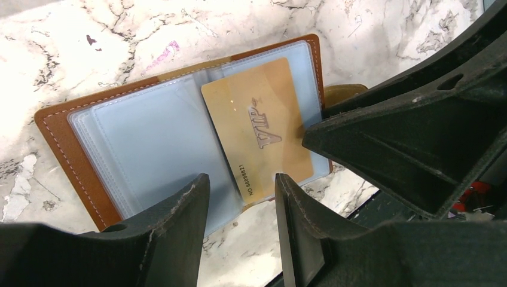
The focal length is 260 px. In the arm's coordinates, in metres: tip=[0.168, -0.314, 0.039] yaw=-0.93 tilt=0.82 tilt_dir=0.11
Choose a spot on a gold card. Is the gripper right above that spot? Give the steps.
Gold card: pixel (250, 98)
Where the gripper would land: (231, 172)
Offset right in the picture ≈ 0.010 m
Offset up in the picture ≈ 0.045 m
Picture right, in the arm's axes = (cos(yaw), sin(yaw)) = (cos(-0.93), sin(-0.93)) = (0.598, -0.802)
Picture up, in the arm's axes = (-sin(yaw), cos(yaw)) = (0.802, 0.598)
Move = offset right × picture right + offset up × picture up = 0.010 × (0.598, -0.802) + 0.045 × (0.802, 0.598) = (0.042, 0.019) m
Goal = tip + move = (0.168, -0.314) + (0.042, 0.019) = (0.210, -0.295) m
Distance to move = √(0.042² + 0.019²) = 0.046 m
Lined up (within 0.02 m)? 0.046 ≥ 0.02, so no
